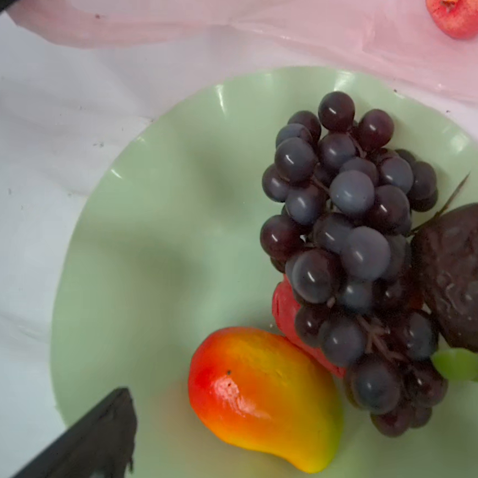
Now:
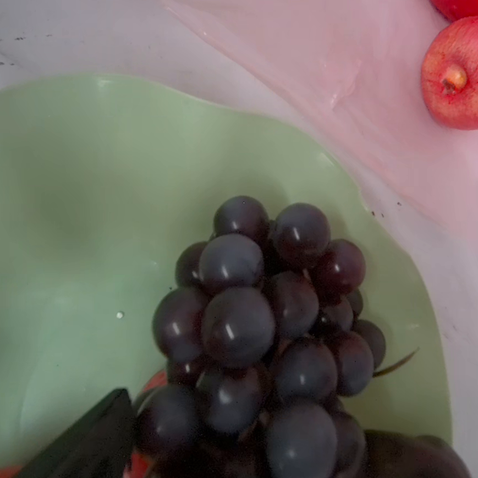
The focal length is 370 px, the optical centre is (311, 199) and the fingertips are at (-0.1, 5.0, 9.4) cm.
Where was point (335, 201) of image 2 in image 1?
[369, 96]
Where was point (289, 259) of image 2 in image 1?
[331, 126]
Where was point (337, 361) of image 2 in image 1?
[377, 166]
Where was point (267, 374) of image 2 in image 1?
[325, 187]
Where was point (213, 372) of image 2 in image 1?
[292, 191]
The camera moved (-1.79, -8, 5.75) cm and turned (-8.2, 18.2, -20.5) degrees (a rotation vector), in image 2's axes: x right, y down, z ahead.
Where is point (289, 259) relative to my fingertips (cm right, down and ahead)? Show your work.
Match in image 1: (331, 126)
Lens distortion: small
Without the rotation = (331, 126) rotated by (8.2, -18.2, 20.5) degrees = (248, 58)
Shift in y = 58 − 259 = -201 px
Pixels from centre = 58 − 199 = -141 px
Depth = (focal length × move down − pixels from centre × move ahead) / shift = (370 × (-8) − (-141) × 5.75) / (-201) = (-2960 − (-810.75)) / (-201) = -2149.25 / (-201) = 10.7 cm
Right of the camera = (x − centre x) × depth / focal length = (289 − 311) × 10.7 / 370 = -0.6 cm
Down from the camera = (y − centre y) × depth / focal length = (259 − 199) × 10.7 / 370 = 1.7 cm
From the fingertips = (right, down, depth) − fingertips = (-0.6, 1.7, 10.7) − (-0.1, 5.0, 9.4) = (-0.5, -3.3, 1.3) cm
Between the fingers? no
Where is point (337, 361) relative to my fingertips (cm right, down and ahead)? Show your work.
Match in image 1: (377, 166)
Lens distortion: small
Without the rotation = (377, 166) rotated by (8.2, -18.2, 20.5) degrees = (278, 118)
Shift in y = 118 − 361 = -243 px
Pixels from centre = 118 − 199 = -81 px
Depth = (focal length × move down − pixels from centre × move ahead) / shift = (370 × (-8) − (-81) × 5.75) / (-243) = (-2960 − (-465.75)) / (-243) = -2494.25 / (-243) = 10.3 cm
Right of the camera ≈ 0.7 cm
Down from the camera ≈ 4.2 cm
From the fingertips = (right, down, depth) − fingertips = (0.7, 4.2, 10.3) − (-0.1, 5.0, 9.4) = (0.8, -0.8, 0.9) cm
Between the fingers? maybe
